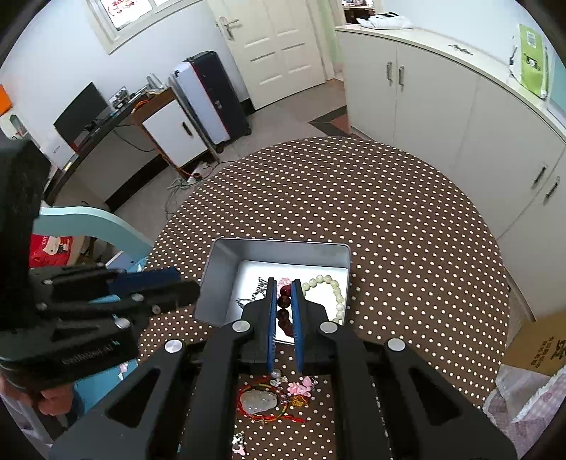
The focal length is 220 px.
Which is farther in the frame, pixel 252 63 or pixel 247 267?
pixel 252 63

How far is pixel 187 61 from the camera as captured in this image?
3.483 feet

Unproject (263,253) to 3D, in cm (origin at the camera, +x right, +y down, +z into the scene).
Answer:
(-2.2, 2.7, 24.7)

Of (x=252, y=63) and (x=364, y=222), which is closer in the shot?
(x=364, y=222)

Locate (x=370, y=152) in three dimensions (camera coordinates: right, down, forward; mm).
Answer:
(144, -128, 324)

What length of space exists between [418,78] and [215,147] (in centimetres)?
147.3

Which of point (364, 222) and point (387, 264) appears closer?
point (387, 264)

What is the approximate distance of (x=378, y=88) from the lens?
0.843 m

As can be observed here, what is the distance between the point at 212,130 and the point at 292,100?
2.831 feet

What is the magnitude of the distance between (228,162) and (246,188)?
50.86 inches

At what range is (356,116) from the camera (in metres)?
1.177

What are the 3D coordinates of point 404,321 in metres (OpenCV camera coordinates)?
(0.132, 0.099, 0.196)

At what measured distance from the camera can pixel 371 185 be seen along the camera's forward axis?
0.293m

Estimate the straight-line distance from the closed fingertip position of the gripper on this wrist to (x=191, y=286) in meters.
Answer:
0.060

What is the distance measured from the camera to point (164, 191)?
158.9cm

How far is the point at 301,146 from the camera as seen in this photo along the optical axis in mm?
372

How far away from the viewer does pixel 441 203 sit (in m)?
0.247

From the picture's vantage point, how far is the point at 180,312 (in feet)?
0.883

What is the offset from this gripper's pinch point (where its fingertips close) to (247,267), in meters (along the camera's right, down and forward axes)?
(-0.047, 0.012, 0.147)

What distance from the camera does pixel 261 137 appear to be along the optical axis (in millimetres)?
1585

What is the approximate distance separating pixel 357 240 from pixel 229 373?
0.234 m

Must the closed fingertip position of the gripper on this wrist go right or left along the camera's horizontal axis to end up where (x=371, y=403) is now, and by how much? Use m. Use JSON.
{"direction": "right", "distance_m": 0.022}

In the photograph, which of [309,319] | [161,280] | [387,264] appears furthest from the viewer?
[387,264]

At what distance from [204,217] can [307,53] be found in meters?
2.082

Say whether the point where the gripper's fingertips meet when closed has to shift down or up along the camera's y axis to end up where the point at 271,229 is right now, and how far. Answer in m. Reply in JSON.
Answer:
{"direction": "up", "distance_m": 0.038}

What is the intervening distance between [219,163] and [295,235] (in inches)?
57.20

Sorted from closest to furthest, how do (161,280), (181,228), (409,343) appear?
(161,280) < (409,343) < (181,228)
